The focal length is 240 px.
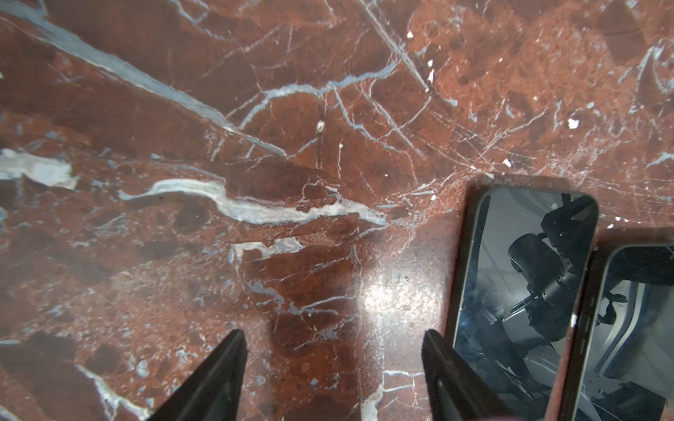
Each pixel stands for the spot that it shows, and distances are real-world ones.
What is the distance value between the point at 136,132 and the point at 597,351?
0.280 m

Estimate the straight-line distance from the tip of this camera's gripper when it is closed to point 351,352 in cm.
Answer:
4.9

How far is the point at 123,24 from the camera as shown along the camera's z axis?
99mm

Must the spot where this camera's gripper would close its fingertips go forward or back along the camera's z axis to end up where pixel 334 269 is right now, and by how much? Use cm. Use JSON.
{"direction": "forward", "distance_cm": 3.2}

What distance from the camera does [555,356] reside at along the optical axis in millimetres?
146

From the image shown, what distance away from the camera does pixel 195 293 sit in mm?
120

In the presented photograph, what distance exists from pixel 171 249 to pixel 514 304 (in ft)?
0.616

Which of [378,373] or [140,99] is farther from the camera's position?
[378,373]

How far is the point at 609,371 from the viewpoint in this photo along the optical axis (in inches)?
5.97

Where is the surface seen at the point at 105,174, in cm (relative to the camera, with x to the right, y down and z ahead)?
(-10.4, -1.5, 10.7)

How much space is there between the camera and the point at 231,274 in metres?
0.120

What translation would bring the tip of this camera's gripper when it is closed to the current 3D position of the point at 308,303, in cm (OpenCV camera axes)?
(-1.4, -0.4, 3.3)

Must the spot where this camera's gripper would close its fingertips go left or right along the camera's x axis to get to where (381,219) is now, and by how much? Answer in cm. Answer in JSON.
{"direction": "right", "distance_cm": 2.5}

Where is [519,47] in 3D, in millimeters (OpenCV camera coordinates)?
(93, -77, 119)

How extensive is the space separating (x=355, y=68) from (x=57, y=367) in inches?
7.89

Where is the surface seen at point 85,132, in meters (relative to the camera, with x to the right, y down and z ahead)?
(-0.110, -0.032, 0.103)

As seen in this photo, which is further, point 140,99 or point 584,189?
point 584,189

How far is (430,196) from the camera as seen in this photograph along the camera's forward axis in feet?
0.415

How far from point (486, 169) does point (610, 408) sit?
18.1cm

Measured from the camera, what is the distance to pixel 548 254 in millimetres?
132

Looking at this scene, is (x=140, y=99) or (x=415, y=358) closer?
(x=140, y=99)

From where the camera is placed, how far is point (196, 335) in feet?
0.403

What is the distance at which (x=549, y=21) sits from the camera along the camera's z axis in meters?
0.119

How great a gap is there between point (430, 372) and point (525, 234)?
0.090 metres

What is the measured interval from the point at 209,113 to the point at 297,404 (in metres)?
0.153
